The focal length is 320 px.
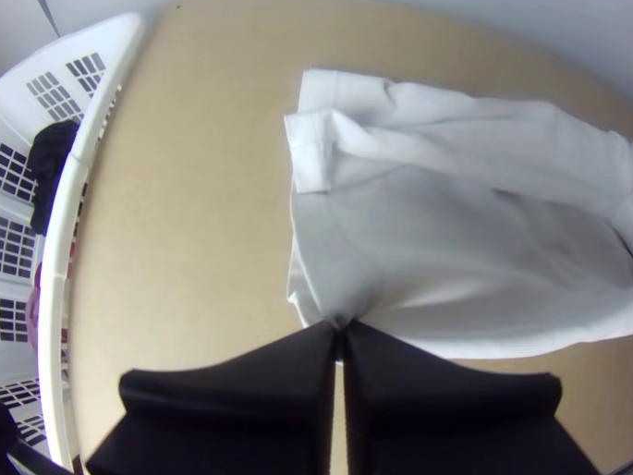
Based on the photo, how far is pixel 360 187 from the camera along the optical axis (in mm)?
250

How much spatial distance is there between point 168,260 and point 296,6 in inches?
12.97

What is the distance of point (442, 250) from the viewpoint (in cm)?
23.4

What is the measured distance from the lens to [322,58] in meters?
0.298

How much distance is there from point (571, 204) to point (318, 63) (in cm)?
31.4

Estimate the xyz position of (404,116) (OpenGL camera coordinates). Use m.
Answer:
(0.079, 0.110, -0.268)

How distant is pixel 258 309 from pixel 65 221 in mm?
188

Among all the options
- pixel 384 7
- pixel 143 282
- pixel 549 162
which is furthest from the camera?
pixel 384 7

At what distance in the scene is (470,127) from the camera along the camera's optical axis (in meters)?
0.265

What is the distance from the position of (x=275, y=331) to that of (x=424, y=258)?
124 millimetres

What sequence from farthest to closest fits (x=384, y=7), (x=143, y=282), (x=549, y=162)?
(x=384, y=7)
(x=549, y=162)
(x=143, y=282)

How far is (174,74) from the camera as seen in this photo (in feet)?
0.930

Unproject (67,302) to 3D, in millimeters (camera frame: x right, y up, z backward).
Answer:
(-222, -56, -215)

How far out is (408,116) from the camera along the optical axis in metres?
0.268

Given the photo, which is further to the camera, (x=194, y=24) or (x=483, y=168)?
(x=194, y=24)

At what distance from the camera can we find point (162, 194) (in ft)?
0.817

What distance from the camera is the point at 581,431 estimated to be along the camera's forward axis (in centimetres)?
21.1

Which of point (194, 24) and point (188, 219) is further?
point (194, 24)

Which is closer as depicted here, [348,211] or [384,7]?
[348,211]

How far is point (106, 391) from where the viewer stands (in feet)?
0.665

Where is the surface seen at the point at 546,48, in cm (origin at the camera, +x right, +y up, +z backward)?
(46.0, 39.4, -43.6)

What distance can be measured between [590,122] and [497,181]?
0.279m

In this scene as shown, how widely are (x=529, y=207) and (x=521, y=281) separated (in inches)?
3.29
